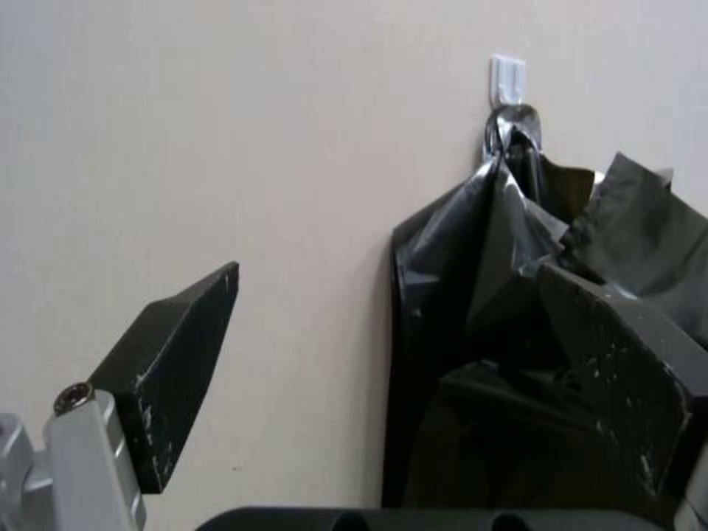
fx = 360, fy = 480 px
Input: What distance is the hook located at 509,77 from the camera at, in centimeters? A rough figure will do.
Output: approximately 43 centimeters
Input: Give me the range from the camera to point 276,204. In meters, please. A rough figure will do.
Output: approximately 0.38 meters
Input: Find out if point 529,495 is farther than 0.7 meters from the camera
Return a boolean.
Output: false
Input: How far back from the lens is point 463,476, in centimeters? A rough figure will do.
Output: approximately 36 centimeters
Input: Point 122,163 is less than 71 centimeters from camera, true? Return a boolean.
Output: true
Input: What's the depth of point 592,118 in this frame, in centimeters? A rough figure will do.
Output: approximately 45 centimeters
